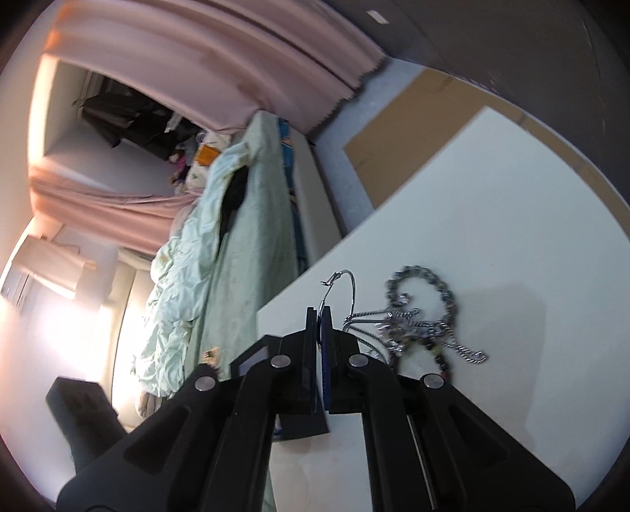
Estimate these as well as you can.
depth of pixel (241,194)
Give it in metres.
Estimated at 0.77 metres.

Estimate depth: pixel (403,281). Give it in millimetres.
Looks like 209 millimetres.

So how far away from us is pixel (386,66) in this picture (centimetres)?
Approximately 120 centimetres.

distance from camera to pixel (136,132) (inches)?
58 inches or so.

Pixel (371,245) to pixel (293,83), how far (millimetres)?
The distance is about 1429 millimetres.

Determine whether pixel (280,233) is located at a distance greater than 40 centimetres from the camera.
Yep.

